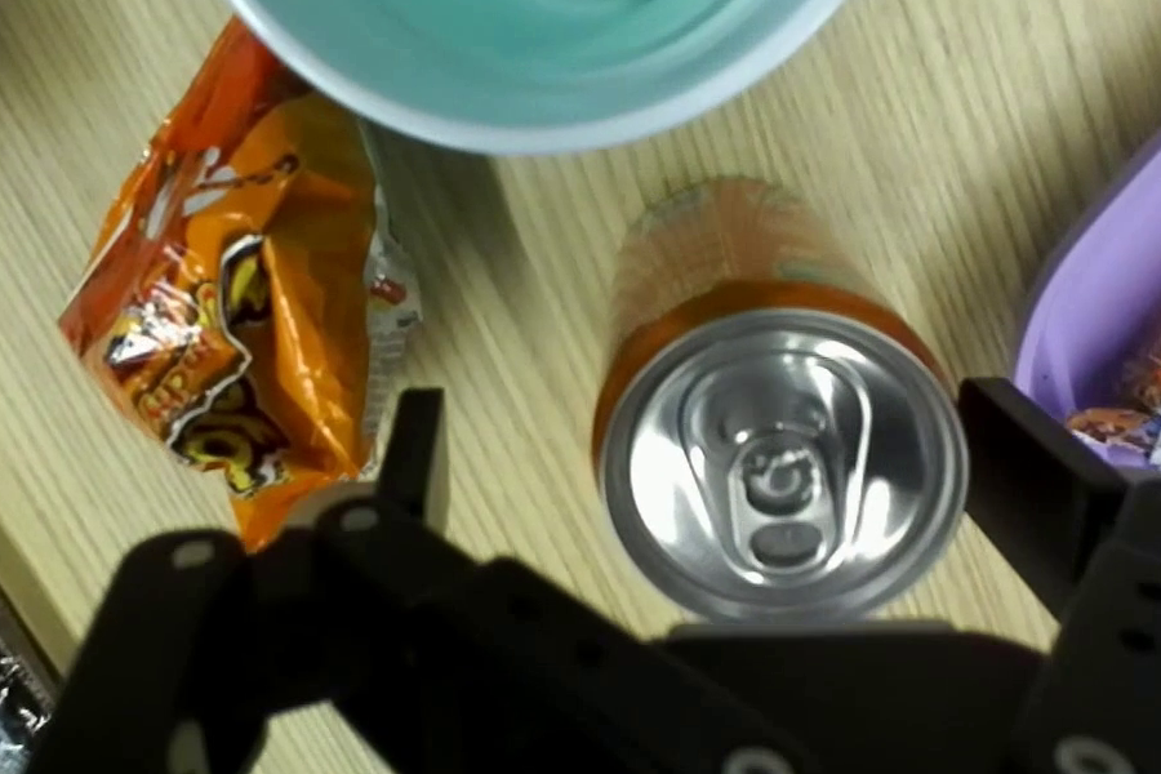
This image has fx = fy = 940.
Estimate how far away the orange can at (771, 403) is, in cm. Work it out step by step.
True size ≈ 5.3 cm
Opposite edges: (618, 532), (888, 306)
Size in the image = sqrt((888 - 618)^2 + (532 - 306)^2) = 352 px
Depth = focal length * true size / size in the image = 940 * 5.3 / 352 = 14.2 cm
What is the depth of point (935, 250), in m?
0.23
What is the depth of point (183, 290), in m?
0.19
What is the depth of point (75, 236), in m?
0.26
